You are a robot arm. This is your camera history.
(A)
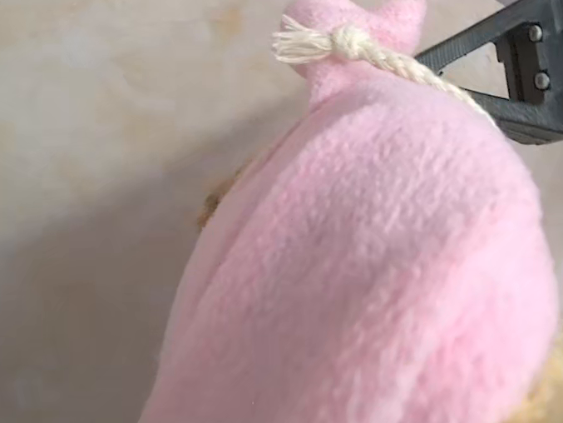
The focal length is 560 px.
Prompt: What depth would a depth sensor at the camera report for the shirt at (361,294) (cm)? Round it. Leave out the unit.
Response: 8

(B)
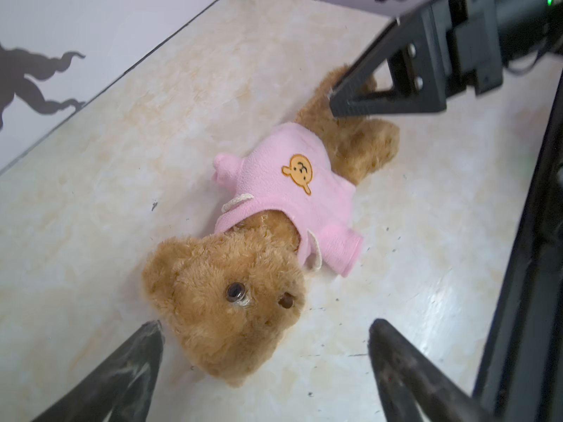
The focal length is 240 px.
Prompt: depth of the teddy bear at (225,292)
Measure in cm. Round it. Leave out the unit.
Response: 18

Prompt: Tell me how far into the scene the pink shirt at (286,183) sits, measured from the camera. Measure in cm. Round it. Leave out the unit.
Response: 23

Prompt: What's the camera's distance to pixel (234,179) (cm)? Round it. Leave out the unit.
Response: 24

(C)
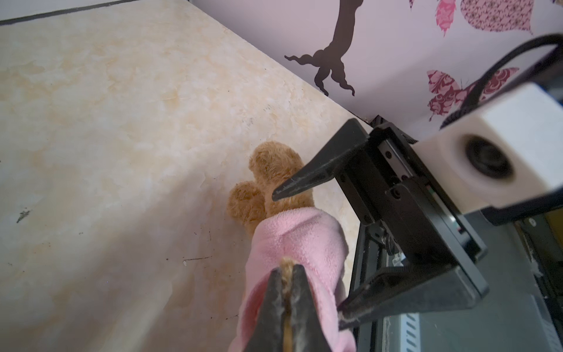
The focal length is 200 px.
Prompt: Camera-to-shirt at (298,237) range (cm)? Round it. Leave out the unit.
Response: 14

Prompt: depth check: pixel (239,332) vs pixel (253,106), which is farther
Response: pixel (253,106)

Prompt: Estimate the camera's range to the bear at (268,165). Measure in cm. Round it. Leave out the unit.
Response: 20

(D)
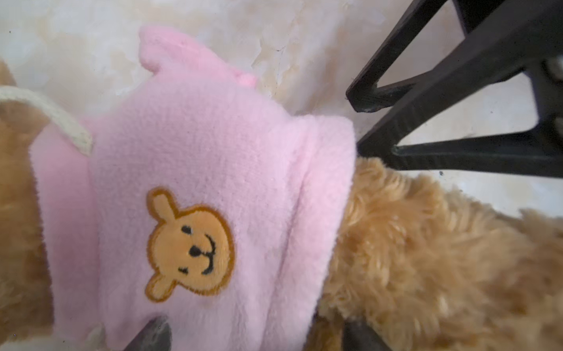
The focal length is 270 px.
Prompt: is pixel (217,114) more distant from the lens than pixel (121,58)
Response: no

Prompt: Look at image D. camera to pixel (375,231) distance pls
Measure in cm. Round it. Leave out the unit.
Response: 9

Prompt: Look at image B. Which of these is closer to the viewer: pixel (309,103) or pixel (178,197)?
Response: pixel (309,103)

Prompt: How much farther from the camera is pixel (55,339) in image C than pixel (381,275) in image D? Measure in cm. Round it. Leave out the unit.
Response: 10

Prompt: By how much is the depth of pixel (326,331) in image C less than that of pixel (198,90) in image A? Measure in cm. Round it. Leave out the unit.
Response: 34

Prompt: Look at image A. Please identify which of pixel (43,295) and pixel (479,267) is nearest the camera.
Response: pixel (479,267)

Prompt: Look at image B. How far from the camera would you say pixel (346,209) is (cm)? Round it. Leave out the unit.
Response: 28

